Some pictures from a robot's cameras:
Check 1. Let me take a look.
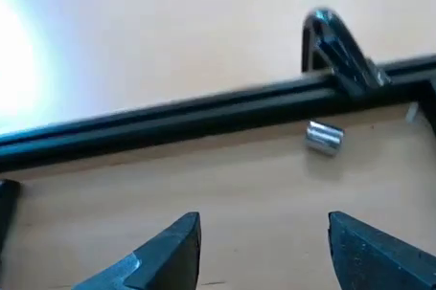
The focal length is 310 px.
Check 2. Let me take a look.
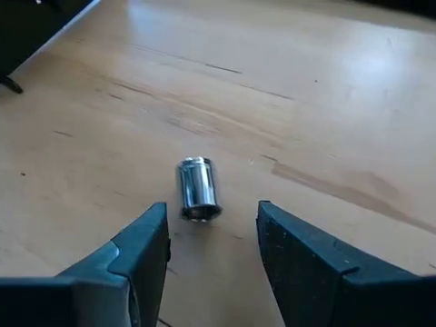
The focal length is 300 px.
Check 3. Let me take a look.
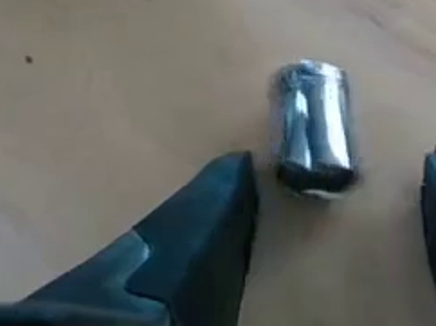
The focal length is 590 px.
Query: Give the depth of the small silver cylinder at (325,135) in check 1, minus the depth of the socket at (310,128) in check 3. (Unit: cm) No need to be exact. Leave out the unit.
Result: 8
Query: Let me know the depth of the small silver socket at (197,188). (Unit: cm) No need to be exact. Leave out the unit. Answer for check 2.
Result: 11
